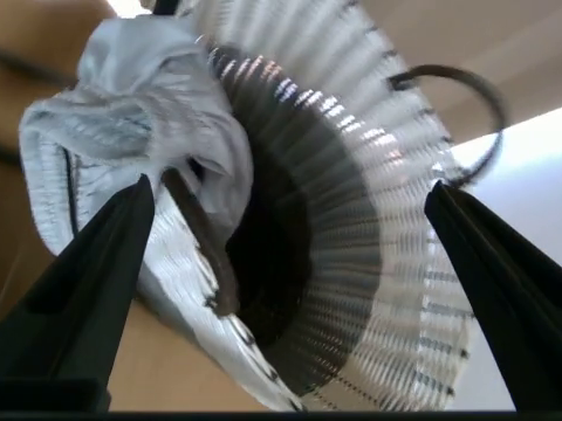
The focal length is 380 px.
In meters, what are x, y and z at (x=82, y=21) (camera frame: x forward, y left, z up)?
(0.636, 0.343, 0.327)

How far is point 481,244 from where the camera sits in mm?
118

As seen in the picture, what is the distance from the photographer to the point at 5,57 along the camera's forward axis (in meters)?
0.580

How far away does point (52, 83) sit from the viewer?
2.000 ft

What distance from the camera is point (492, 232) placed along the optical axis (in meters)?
0.119

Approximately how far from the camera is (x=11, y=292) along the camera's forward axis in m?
0.548

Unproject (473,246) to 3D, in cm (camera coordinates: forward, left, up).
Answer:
(12.1, -6.0, -1.1)

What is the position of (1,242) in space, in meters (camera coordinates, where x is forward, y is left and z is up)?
(0.553, 0.423, -0.049)

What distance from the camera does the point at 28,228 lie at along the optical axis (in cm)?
57.8

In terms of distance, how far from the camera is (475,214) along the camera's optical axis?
127 millimetres

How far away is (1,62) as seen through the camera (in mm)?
577

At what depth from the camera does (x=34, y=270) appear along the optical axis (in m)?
0.572
